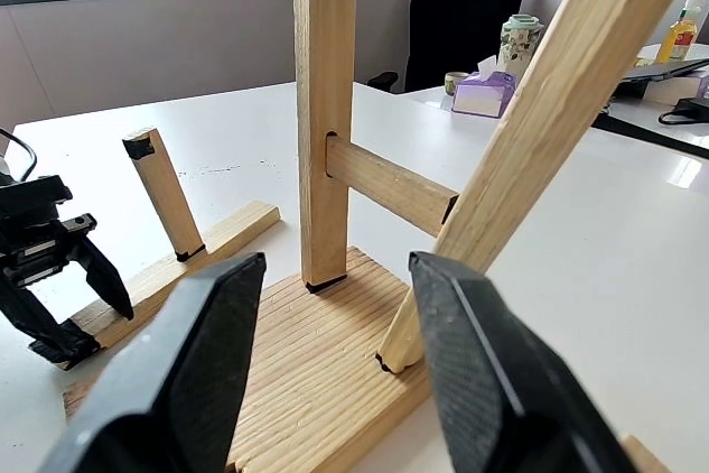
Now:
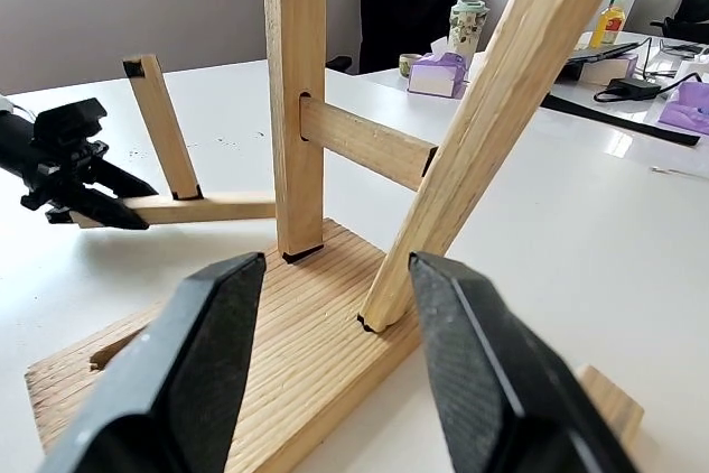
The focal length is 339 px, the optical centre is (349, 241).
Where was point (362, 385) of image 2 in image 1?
[373, 430]
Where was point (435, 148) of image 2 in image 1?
[455, 198]
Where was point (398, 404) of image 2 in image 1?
[410, 453]
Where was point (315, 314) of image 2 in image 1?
[333, 349]
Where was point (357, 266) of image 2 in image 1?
[379, 299]
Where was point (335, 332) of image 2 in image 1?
[352, 370]
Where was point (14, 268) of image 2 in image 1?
[70, 280]
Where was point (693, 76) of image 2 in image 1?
out of view
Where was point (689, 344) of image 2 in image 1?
out of view
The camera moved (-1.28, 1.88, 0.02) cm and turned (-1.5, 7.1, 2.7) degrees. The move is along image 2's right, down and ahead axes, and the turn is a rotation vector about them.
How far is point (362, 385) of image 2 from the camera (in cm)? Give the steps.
In image 1: (373, 430)
Lens distortion: small
With the camera's turn undone = (373, 430) rotated by (1.5, -7.1, -2.7) degrees = (339, 418)
Parallax in y = 418 − 385 = 33 px
Pixels from centre = 418 − 241 = 177 px
Depth = (focal length × move down − pixels from centre × move ahead) ÷ parallax = (339 × 1.88 − 177 × 0.02) ÷ 33 = (637.32 − 3.54) ÷ 33 = 633.78 ÷ 33 = 19.2 cm
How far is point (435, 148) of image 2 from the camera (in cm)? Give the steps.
In image 1: (455, 198)
Lens distortion: small
With the camera's turn undone = (455, 198) rotated by (1.5, -7.1, -2.7) degrees = (408, 187)
Parallax in y = 187 − 148 = 39 px
Pixels from centre = 187 − 241 = -54 px
Depth = (focal length × move down − pixels from centre × move ahead) ÷ parallax = (339 × 1.88 − (-54) × 0.02) ÷ 39 = (637.32 − (-1.08)) ÷ 39 = 638.4 ÷ 39 = 16.4 cm
